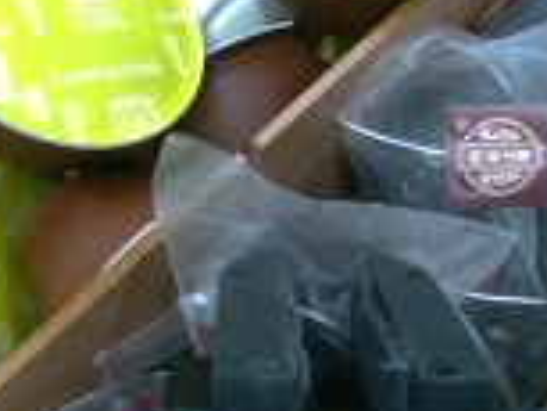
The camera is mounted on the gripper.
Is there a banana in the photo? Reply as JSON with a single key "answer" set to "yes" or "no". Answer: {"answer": "no"}
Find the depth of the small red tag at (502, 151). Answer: 152 millimeters, roughly.
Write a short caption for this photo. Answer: Drink capsules and clear packets in wooden compartments
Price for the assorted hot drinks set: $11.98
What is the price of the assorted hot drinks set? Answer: $11.98
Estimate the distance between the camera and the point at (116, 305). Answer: 125 millimeters.
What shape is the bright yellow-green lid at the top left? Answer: Round
